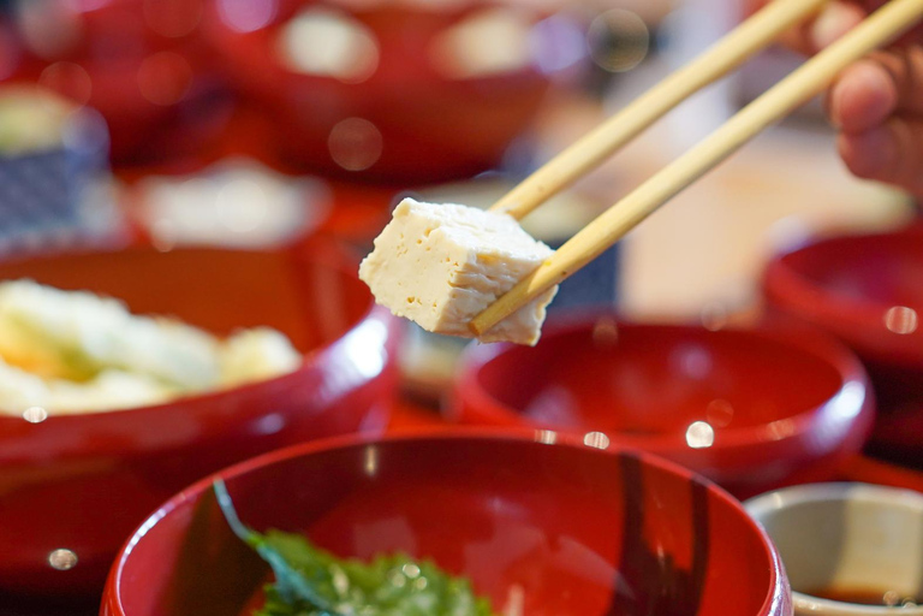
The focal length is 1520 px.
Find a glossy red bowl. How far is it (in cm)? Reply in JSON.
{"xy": [680, 397], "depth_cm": 44.5}
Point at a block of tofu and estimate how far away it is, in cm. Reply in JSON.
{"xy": [456, 268], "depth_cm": 31.5}
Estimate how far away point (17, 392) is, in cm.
36.3
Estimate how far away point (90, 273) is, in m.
0.447
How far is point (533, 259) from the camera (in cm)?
32.6
